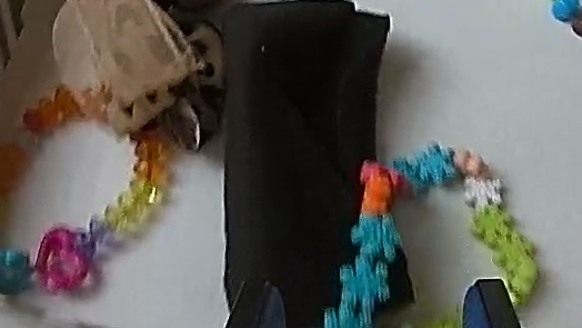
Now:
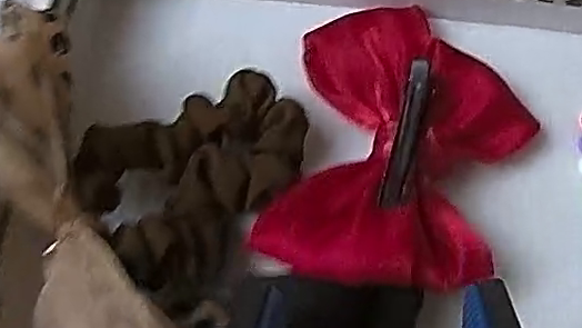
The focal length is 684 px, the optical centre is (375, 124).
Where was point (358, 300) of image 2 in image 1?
[331, 21]
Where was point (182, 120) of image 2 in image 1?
out of view
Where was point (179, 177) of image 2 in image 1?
out of view
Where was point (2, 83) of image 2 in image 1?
out of view
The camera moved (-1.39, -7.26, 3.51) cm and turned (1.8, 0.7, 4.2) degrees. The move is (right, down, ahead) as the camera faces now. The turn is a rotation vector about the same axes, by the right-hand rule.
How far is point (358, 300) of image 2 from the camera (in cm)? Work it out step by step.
Match in image 1: (331, 21)
Lens distortion: small
With the camera's turn undone = (331, 21) rotated by (-1.8, -0.7, -4.2) degrees = (316, 47)
Shift in y = 47 - 300 = -253 px
Pixels from centre = 47 - 124 = -77 px
Depth = (focal length · move down - pixels from centre · move ahead) / shift = (684 · (-7.26) - (-77) · 3.51) / (-253) = (-4965.84 - (-270.27)) / (-253) = -4695.57 / (-253) = 18.6 cm
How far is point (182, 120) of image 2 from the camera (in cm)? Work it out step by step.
Match in image 1: out of view, so can't triangulate
Depth ≈ 20.9 cm
